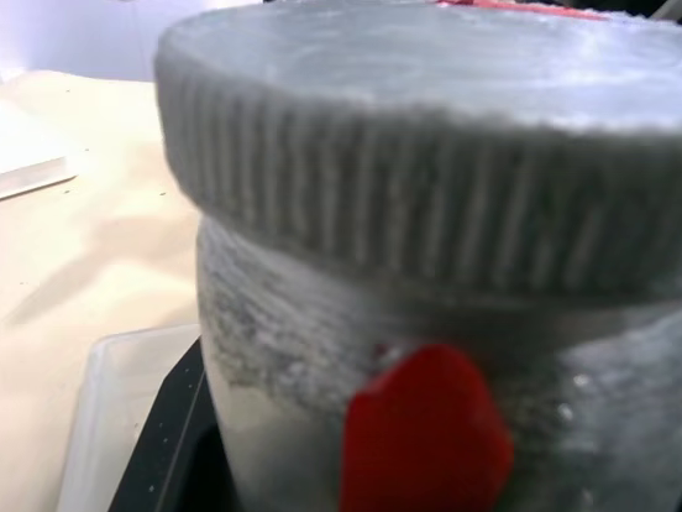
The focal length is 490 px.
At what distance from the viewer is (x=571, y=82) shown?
5.3cm

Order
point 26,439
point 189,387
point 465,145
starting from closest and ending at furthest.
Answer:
point 465,145 < point 189,387 < point 26,439

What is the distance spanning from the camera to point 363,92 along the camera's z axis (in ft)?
0.157

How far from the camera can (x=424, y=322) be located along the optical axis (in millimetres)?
51

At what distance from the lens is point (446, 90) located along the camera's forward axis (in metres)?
0.048

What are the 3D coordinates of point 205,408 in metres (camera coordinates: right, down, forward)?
(-0.018, 0.020, 0.065)

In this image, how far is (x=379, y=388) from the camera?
0.050 metres

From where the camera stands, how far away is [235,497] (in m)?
0.063

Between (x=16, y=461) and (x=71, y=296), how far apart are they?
113 millimetres

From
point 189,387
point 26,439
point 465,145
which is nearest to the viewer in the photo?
point 465,145

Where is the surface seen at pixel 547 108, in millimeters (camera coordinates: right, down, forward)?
(20, -14, 46)

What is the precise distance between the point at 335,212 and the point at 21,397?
25.5cm

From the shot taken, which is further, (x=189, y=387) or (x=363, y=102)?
(x=189, y=387)

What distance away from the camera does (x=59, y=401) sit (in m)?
0.236

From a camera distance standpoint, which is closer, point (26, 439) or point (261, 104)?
point (261, 104)

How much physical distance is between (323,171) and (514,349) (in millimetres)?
27

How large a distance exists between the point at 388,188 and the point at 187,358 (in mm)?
49

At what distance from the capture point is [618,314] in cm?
5.0

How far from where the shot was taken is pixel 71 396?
23.8 cm

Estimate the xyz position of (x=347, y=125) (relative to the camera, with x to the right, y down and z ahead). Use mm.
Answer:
(1, -12, 46)

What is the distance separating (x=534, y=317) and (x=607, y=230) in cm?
1.1

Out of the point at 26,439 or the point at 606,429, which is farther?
the point at 26,439
